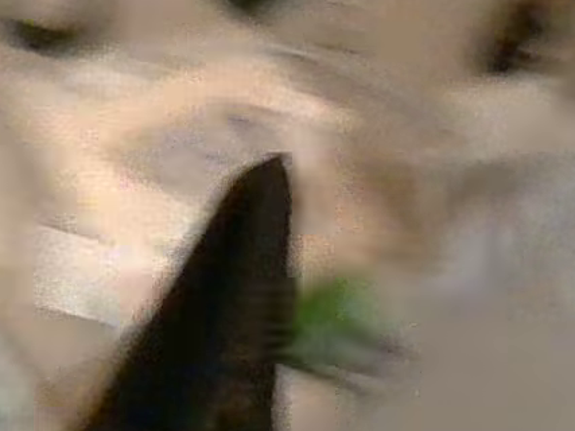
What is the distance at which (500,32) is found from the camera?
521mm

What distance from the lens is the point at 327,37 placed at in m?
0.505

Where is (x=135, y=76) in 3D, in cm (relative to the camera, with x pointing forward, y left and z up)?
(47.0, 7.7, 7.2)

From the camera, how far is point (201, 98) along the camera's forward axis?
46.6 centimetres

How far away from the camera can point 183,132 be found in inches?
17.91

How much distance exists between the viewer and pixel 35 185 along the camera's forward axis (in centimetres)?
44.5

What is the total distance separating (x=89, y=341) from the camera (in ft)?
1.374

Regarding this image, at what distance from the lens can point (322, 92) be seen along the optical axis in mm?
488

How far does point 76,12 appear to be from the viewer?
0.488 meters

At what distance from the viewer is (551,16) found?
52.4 centimetres
